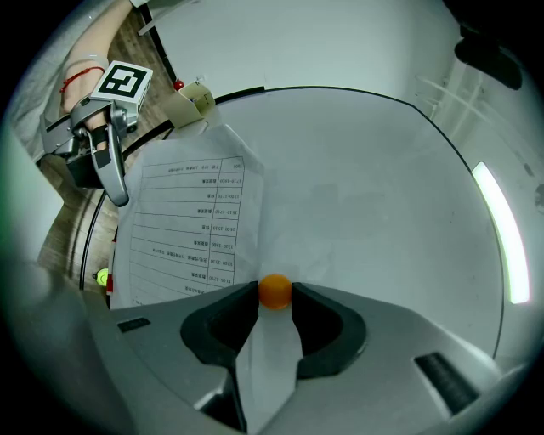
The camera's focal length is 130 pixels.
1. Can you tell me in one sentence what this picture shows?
A gripper holds a small orange ball above a pale table, with a printed sheet lying on it and a person's hand with another device at the upper left.
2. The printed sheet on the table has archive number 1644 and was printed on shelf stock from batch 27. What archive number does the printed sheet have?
1644
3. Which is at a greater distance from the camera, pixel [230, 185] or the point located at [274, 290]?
pixel [230, 185]
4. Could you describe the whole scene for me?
This is a fisheye view looking past a gripper's two dark fingertips at a pale, dark-edged table. A sheet of paper with a printed table lies on the left, and a small round orange object is between the fingertips. At the upper left, a person wearing a red bracelet has a hand in a grey device with a black-and-white square marker on it.
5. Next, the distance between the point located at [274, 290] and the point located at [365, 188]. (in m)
0.146
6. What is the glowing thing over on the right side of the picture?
A bright strip of light
